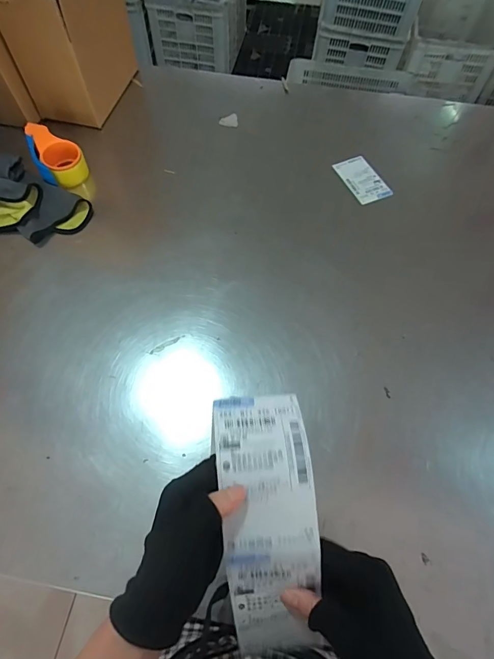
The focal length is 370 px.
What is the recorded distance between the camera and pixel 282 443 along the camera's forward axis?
0.311m

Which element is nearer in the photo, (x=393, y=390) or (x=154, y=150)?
(x=393, y=390)

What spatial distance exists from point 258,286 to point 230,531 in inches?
19.31

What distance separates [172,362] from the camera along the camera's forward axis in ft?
2.088

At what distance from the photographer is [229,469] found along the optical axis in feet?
0.992

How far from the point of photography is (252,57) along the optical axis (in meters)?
1.905

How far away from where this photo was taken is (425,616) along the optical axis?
485 mm

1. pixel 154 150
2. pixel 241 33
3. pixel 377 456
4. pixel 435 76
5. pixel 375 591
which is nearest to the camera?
pixel 375 591

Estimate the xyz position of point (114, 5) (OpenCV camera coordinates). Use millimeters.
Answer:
(-279, -682, 785)

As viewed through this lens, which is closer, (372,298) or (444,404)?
(444,404)

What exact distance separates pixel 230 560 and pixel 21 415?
44.8 centimetres

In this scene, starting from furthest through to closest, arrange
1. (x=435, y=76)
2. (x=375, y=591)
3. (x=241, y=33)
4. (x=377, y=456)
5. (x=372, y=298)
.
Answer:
(x=241, y=33) > (x=435, y=76) > (x=372, y=298) > (x=377, y=456) > (x=375, y=591)

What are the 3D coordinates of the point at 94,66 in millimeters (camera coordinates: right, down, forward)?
(-322, -558, 791)

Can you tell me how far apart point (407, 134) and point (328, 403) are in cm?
71.1

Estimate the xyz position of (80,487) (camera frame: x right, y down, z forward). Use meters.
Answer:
(-0.244, 0.232, 0.548)

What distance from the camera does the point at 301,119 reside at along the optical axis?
0.925 metres

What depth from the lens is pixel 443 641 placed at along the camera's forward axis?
475 mm

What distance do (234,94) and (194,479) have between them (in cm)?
91.9

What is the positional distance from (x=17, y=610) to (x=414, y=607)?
1229 millimetres

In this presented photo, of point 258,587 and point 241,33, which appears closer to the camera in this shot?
point 258,587

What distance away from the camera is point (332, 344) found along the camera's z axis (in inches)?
25.27

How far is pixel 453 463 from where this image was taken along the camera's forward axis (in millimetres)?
570

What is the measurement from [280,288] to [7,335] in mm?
495
